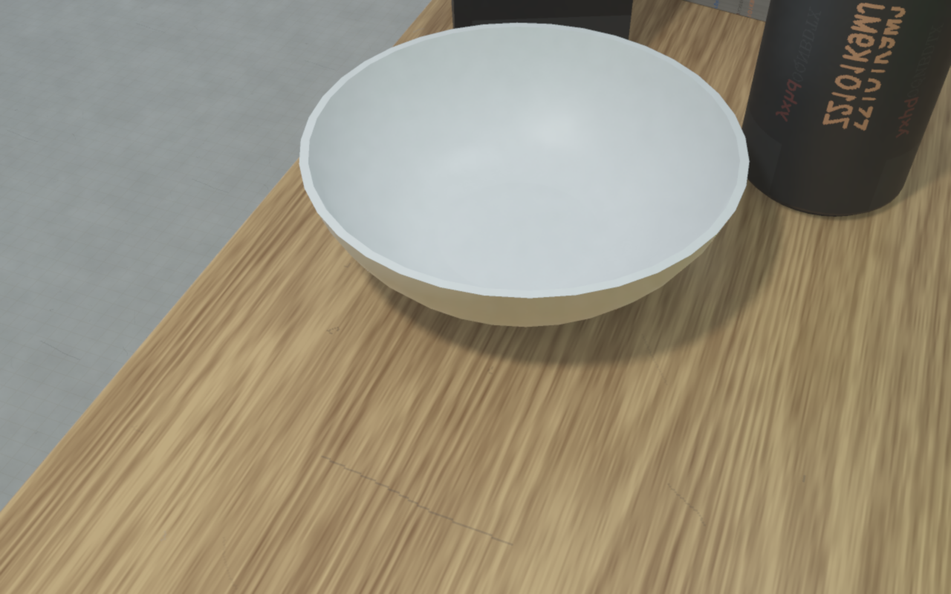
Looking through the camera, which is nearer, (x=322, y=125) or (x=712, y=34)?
(x=322, y=125)

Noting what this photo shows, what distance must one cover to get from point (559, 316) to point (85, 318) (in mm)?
1027

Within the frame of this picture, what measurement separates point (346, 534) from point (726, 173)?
0.174 metres

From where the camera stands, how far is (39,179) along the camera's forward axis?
138.4 centimetres

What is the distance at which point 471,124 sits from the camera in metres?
0.395

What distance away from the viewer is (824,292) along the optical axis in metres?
0.350

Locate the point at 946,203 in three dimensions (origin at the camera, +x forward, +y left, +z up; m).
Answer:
(0.384, -0.185, 0.037)

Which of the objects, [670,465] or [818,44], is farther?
[818,44]

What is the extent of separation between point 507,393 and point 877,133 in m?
0.161

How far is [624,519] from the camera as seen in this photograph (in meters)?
0.287

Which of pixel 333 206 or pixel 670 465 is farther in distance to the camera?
pixel 333 206

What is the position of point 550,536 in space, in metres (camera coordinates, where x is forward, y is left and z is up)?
(0.283, -0.022, -0.069)

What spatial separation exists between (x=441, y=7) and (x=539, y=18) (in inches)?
3.15

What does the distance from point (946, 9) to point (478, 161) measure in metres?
0.174

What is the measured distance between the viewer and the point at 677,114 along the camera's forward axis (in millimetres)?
368

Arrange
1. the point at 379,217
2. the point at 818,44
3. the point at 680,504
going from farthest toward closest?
the point at 379,217 > the point at 818,44 > the point at 680,504

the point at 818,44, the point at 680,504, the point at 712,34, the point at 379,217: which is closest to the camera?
the point at 680,504

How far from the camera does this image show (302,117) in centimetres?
148.0

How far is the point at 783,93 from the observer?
0.352m

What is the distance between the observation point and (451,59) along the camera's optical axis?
0.388 metres

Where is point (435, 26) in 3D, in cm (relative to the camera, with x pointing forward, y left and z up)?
(48.0, 2.0, 13.3)

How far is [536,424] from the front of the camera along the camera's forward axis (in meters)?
0.311

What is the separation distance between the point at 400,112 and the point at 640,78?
94 mm
